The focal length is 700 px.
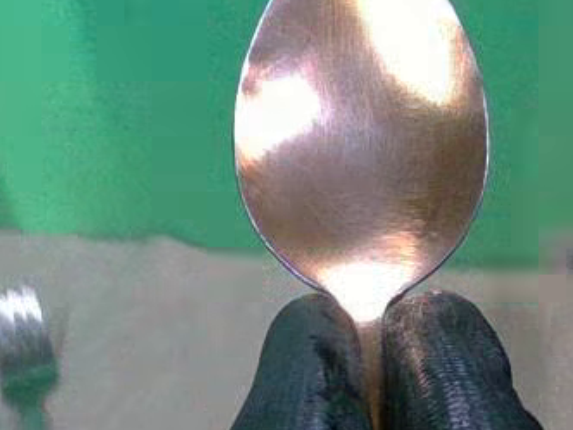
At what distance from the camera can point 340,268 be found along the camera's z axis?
109mm

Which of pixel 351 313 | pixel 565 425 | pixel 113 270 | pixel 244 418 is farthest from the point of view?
pixel 113 270

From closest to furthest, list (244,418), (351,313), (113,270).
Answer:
(244,418), (351,313), (113,270)

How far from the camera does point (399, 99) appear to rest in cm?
11.1

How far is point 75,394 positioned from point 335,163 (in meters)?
0.231

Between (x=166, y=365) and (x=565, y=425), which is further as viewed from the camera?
(x=166, y=365)

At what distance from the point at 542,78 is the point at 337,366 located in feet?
0.808

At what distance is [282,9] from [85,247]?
0.322 metres

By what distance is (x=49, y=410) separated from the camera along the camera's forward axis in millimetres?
295

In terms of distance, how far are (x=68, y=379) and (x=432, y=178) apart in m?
0.247

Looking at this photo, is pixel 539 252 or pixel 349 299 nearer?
pixel 349 299

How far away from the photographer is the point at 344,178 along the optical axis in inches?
4.35

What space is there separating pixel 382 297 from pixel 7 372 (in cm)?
25.9

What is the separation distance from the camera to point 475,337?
81 millimetres

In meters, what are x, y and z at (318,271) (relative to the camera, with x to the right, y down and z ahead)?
(0.005, 0.009, 0.110)

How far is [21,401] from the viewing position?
0.302m

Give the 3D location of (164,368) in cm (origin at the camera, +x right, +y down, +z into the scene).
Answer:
(-5.4, 6.9, 31.1)

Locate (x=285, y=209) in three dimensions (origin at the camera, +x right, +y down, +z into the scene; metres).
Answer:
(0.000, -0.001, 0.112)

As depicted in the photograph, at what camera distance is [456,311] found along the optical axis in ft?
0.290

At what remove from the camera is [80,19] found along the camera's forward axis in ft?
1.143

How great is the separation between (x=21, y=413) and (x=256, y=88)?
0.235 meters

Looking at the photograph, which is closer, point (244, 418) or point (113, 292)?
point (244, 418)

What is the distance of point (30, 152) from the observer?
398 mm
